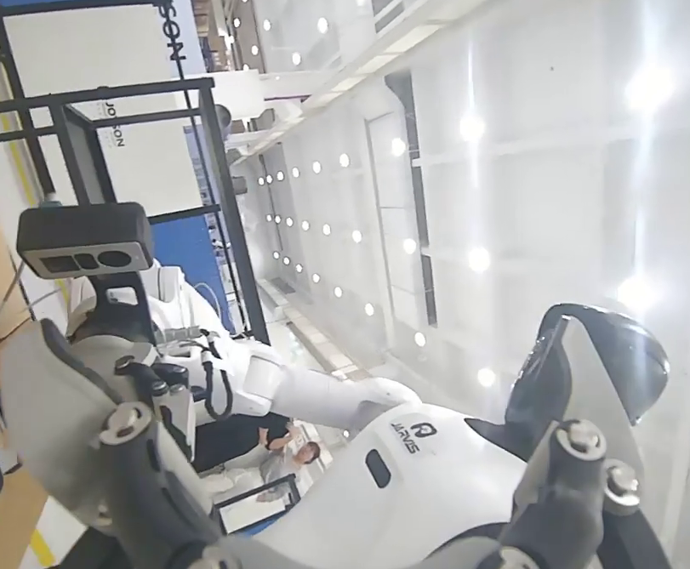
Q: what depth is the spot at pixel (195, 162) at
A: 9.9 ft, roughly.
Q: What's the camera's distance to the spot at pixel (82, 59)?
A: 8.6 ft from the camera.
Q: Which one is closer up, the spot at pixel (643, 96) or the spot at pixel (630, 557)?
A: The spot at pixel (630, 557).
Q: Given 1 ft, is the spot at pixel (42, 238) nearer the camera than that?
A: yes
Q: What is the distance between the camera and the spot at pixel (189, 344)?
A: I'd say 1.2 ft.
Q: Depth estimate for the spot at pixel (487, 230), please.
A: The spot at pixel (487, 230) sits about 17.8 ft away.
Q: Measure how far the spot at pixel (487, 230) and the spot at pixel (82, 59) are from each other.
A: They're about 15.1 ft apart.
